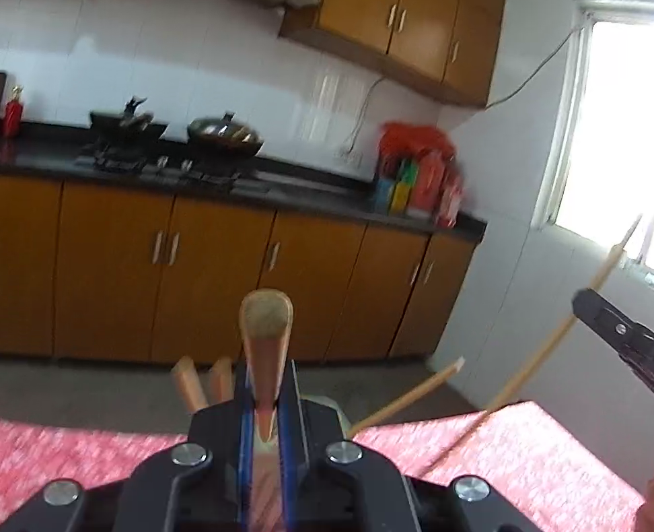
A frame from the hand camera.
What depth does the camera see pixel (573, 472) at? Spell it out. Sixty-one centimetres
So how far away from us is pixel (179, 431) in this picture? Spell it out. One hundred twenty-six centimetres
What's the distance to pixel (138, 345) from the camera position? Spell it out. One hundred forty-two centimetres
How much is the distance from pixel (188, 238) to pixel (138, 345)? Spell it out. Forty-six centimetres
